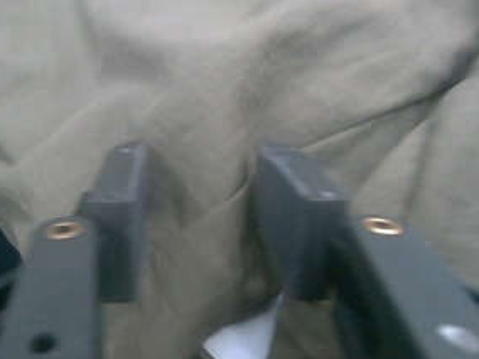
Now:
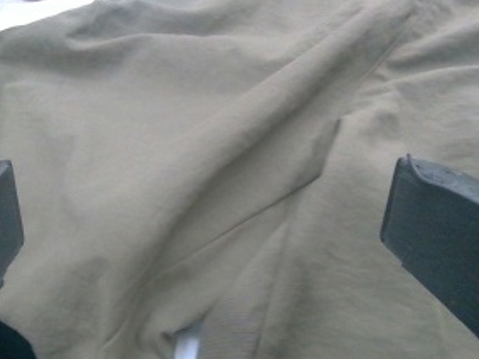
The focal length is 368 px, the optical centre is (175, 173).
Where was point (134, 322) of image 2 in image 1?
[181, 260]
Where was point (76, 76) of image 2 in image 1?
out of view
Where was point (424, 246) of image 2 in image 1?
on the gripper
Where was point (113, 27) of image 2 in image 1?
out of view
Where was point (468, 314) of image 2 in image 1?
on the gripper
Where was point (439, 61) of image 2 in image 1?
out of view
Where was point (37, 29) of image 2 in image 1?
out of view
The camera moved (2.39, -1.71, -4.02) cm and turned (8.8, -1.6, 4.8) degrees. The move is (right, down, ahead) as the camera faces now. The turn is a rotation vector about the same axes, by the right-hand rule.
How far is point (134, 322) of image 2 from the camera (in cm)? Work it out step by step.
Same point in image 1: (181, 260)
Lens distortion: small
Without the rotation = (181, 260) rotated by (-8.8, 1.6, -4.8) degrees = (202, 321)
Shift in x = 202 - 134 = 68 px
Pixels from centre = 202 - 175 = 27 px
Depth = (focal length * move right - pixels from centre * move ahead) / shift = (368 * 2.39 - 27 * (-4.02)) / 68 = (879.52 - (-108.54)) / 68 = 988.06 / 68 = 14.5 cm
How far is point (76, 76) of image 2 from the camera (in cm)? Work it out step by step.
Same point in image 1: out of view, so can't triangulate
Estimated depth ~ 26.6 cm
